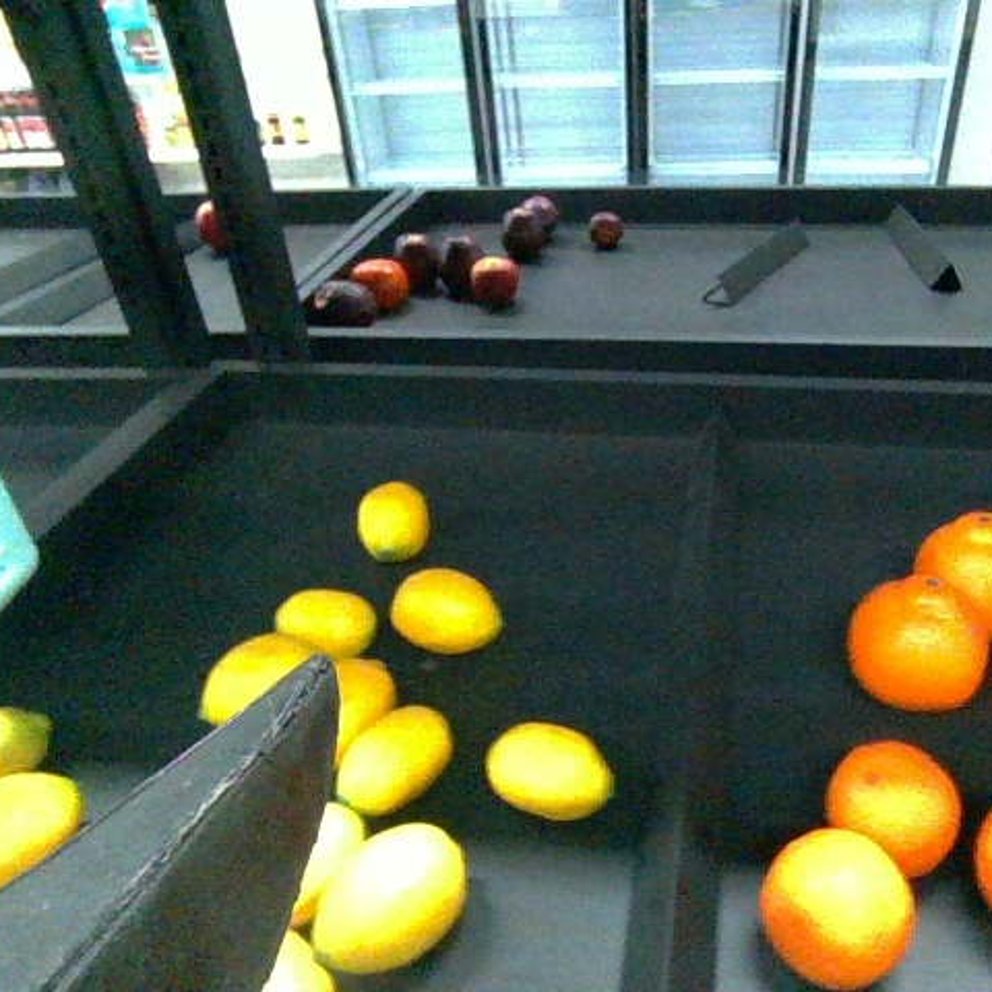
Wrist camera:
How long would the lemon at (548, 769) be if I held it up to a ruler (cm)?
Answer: 8.4 centimetres
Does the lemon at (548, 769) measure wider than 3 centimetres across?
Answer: yep
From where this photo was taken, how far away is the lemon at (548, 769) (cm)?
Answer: 50.9 centimetres
